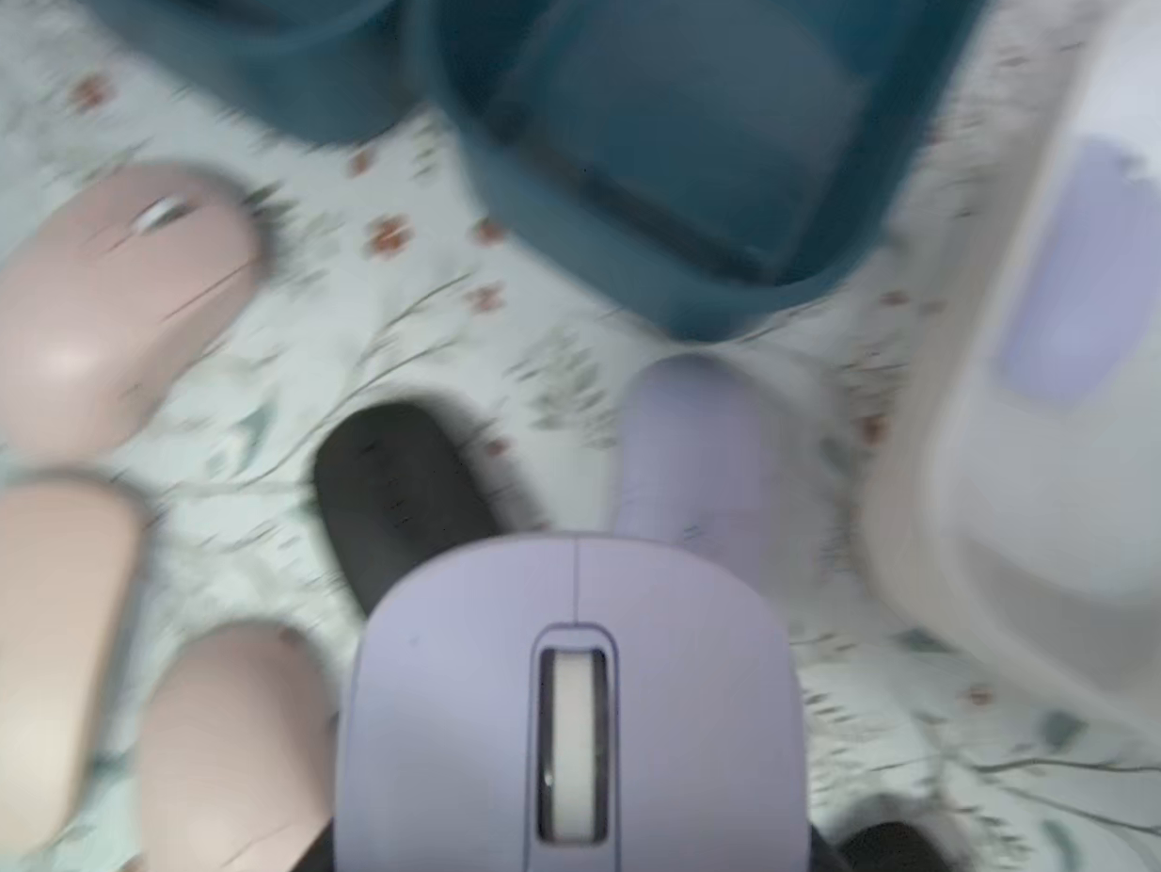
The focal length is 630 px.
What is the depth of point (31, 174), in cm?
24.5
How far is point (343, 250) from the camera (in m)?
0.255
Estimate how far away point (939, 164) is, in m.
0.283
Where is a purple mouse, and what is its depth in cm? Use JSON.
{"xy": [570, 718], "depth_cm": 7.0}
